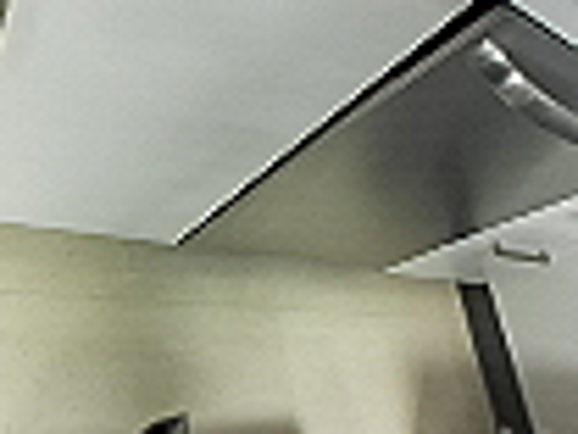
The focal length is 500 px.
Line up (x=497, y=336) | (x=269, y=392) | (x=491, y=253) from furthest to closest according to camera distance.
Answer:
1. (x=497, y=336)
2. (x=491, y=253)
3. (x=269, y=392)

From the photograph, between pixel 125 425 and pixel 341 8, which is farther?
pixel 125 425

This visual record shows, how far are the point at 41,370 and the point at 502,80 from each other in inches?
33.54

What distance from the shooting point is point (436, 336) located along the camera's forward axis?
1598 mm

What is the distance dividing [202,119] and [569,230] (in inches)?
39.09

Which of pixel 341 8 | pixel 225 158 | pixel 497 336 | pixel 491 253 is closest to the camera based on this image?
pixel 341 8

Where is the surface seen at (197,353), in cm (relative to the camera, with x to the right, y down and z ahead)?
(-19.9, 29.4, 107.4)

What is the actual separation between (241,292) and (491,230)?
59.5cm

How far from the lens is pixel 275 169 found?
2.659ft

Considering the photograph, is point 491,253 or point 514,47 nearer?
point 514,47

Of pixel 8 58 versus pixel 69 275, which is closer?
pixel 8 58

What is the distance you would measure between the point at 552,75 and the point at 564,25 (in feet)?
0.335

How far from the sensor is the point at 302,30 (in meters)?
0.525

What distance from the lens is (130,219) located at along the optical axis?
0.906 m

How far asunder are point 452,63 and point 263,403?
0.843 meters

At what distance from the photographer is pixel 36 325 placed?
2.940 feet

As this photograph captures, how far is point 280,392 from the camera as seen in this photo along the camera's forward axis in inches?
45.92

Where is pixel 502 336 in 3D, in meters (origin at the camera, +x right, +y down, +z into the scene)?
(0.669, 0.377, 1.630)

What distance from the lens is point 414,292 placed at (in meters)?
1.624

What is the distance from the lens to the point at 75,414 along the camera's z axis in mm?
878

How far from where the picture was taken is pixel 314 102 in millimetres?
640

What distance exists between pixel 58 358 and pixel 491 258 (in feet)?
3.698

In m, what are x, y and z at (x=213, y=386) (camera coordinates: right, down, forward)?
(-0.162, 0.364, 1.068)
